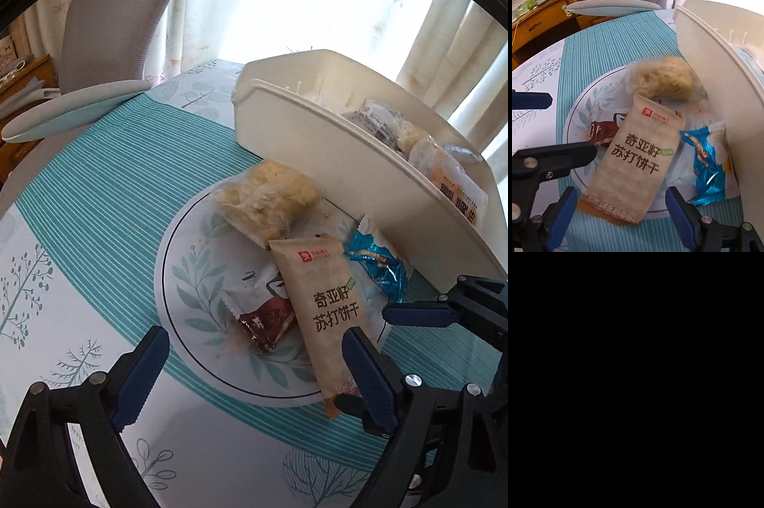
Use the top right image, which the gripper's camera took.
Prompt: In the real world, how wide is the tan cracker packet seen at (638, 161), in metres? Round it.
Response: The tan cracker packet seen at (638, 161): about 0.06 m.

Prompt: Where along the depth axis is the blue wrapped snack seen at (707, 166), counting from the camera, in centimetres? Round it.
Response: Its depth is about 12 cm.

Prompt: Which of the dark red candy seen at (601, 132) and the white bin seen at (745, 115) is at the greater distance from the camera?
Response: The dark red candy, I'd say.

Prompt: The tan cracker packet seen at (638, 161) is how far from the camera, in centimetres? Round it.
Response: The camera is 14 cm from the tan cracker packet seen at (638, 161).

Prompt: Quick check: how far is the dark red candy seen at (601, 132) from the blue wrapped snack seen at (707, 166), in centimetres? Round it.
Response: Looks like 11 cm.

